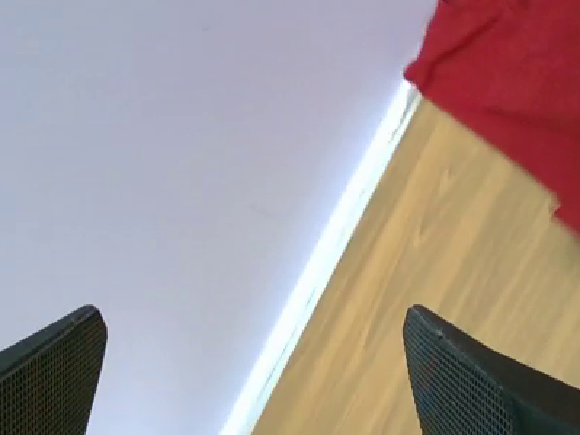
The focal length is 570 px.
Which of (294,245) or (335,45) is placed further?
(294,245)

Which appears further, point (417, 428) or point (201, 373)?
point (201, 373)

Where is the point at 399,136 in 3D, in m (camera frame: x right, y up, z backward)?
(0.085, 0.063, -0.451)

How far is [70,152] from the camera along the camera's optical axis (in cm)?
37.1

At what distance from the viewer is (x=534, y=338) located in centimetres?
32.6

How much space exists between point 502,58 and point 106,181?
280mm

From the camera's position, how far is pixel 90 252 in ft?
1.327

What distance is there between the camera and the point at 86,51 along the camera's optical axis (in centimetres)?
35.4

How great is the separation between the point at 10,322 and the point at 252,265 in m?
0.191

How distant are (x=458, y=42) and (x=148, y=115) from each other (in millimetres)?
228

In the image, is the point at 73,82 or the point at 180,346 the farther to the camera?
the point at 180,346

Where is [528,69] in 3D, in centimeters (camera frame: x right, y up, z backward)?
(15.2, 9.4, -37.1)

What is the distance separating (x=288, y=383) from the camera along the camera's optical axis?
1.536ft

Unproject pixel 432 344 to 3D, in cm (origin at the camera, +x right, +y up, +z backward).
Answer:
(3.2, -2.8, -12.6)

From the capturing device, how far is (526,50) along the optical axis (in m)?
0.376

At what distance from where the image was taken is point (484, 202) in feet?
1.233

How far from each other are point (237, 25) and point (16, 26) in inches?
5.60

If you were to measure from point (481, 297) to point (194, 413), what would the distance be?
0.292m

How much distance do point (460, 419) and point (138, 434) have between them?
447 millimetres

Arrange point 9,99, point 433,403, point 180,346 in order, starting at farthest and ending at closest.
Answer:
1. point 180,346
2. point 9,99
3. point 433,403

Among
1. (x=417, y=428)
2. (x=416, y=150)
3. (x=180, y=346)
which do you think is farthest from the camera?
(x=180, y=346)

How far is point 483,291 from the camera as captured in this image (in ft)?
1.177

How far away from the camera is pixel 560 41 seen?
0.360m
